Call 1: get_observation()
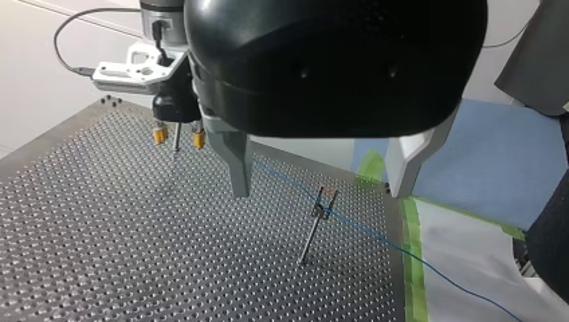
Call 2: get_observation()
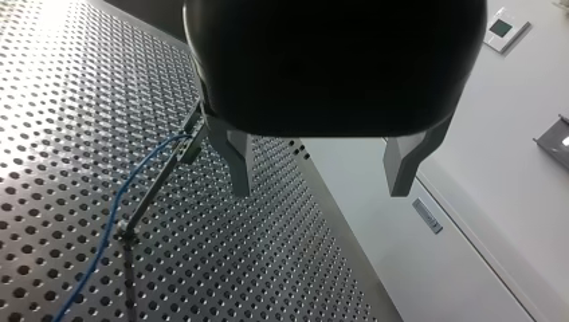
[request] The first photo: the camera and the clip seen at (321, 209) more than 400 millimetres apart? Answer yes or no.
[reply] yes
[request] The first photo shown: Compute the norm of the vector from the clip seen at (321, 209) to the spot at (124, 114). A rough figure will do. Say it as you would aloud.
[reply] six hundred sixteen millimetres
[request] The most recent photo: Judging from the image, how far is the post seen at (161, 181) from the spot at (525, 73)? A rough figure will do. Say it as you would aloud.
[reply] one thousand three hundred one millimetres
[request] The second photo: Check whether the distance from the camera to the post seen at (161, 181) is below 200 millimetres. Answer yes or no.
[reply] no
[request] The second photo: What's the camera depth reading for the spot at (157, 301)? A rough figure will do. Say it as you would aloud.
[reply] three hundred fifty-five millimetres
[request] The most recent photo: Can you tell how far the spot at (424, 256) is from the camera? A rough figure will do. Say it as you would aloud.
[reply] one thousand eighty-two millimetres
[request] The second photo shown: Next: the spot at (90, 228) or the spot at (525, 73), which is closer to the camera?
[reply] the spot at (90, 228)
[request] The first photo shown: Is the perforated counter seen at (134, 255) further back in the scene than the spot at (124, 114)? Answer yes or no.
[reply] no
